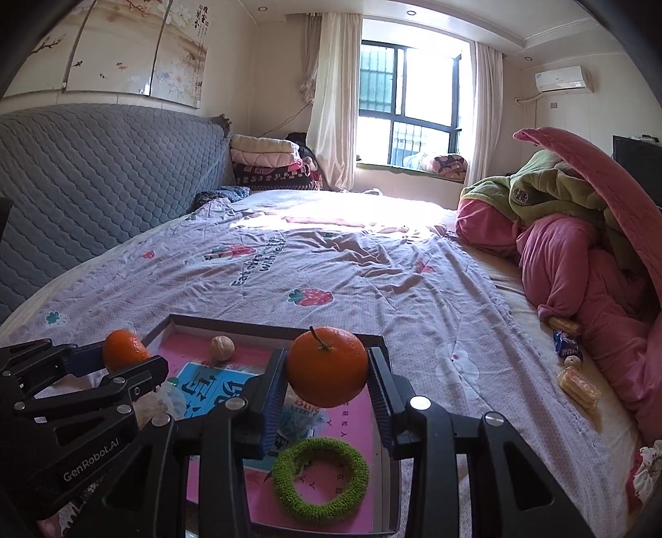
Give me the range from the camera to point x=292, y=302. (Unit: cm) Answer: Around 42.3cm
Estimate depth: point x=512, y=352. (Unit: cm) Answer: Around 28.8cm
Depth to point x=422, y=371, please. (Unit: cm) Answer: Around 28.7cm
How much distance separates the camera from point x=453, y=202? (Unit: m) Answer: Around 2.599m
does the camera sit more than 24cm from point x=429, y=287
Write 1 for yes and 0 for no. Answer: 1
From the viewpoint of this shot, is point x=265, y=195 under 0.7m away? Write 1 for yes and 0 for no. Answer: 0
